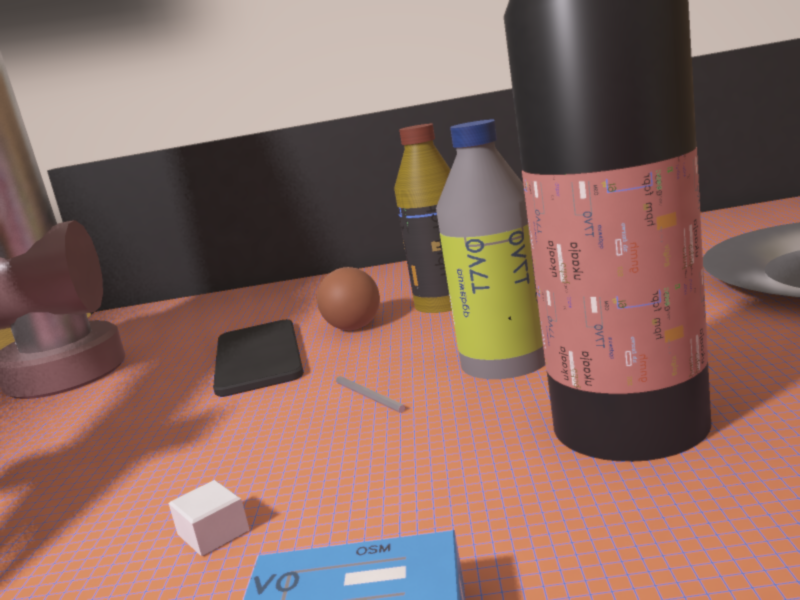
The depth of the phone at 256,358 is 63.1cm.
The bottle at 489,259 is at a depth of 50.2cm.
Out of the ball at 348,298 and pixel 487,112, the one further from the camera is pixel 487,112.
